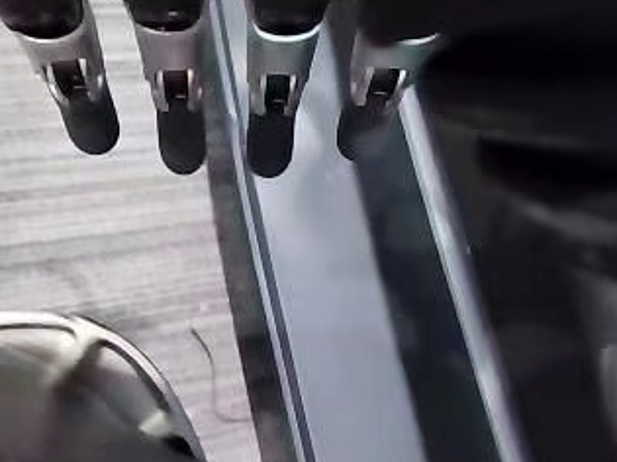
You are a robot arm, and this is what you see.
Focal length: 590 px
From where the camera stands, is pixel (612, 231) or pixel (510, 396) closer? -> pixel (612, 231)
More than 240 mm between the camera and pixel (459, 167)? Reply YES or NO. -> YES
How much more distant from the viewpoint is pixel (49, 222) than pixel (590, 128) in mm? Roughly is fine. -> roughly 483 mm
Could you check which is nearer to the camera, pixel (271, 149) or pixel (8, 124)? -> pixel (271, 149)
